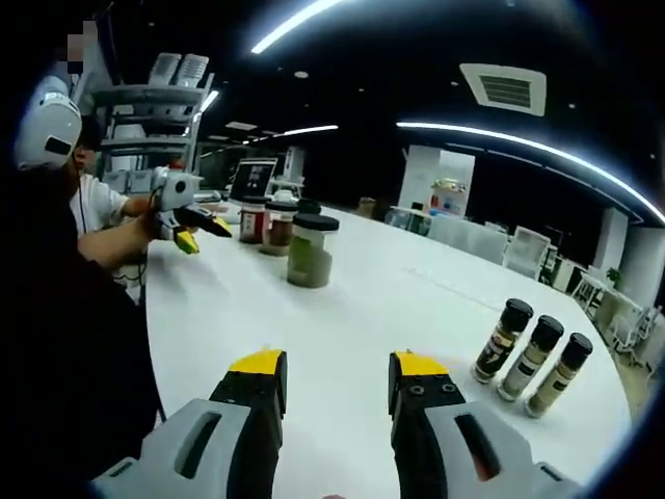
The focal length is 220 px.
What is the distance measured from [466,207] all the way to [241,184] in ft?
12.116

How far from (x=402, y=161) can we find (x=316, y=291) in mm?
5309

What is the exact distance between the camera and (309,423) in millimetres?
144

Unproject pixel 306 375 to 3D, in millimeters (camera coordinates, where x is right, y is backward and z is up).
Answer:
(-32, -199, -130)

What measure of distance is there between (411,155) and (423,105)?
2100 millimetres

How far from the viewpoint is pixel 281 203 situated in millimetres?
504

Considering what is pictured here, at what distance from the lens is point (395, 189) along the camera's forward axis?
510.9 cm

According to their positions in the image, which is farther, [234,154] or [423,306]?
[234,154]

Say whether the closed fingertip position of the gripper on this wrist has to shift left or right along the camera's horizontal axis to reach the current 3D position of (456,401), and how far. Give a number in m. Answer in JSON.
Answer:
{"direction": "right", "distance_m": 0.033}

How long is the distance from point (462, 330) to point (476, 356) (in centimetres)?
7.0

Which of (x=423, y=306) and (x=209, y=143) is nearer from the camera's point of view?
(x=423, y=306)

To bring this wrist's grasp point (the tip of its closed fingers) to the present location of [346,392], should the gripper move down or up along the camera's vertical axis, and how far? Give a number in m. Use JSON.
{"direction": "down", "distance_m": 0.086}

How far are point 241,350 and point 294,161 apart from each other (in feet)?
19.076

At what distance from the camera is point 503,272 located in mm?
723

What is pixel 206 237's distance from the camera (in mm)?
535

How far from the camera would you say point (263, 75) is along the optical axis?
2.485 metres

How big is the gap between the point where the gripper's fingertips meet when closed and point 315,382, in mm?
107

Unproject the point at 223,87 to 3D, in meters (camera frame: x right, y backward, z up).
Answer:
(-2.037, -2.752, 2.929)

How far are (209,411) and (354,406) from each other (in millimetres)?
166

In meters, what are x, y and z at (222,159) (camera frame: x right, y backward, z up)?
(-3.101, -5.031, 2.467)

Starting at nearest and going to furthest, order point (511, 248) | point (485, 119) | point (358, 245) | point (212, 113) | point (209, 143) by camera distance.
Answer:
point (358, 245) → point (511, 248) → point (485, 119) → point (212, 113) → point (209, 143)

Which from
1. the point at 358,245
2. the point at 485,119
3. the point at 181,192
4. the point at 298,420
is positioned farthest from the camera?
the point at 485,119

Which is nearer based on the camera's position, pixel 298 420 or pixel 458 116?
pixel 298 420

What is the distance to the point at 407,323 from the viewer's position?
1.061ft

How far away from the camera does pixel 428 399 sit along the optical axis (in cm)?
6.4

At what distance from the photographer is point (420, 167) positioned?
4.726 m

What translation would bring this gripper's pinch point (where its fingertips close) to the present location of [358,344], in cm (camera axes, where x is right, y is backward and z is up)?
(1.7, -13.4, -6.5)
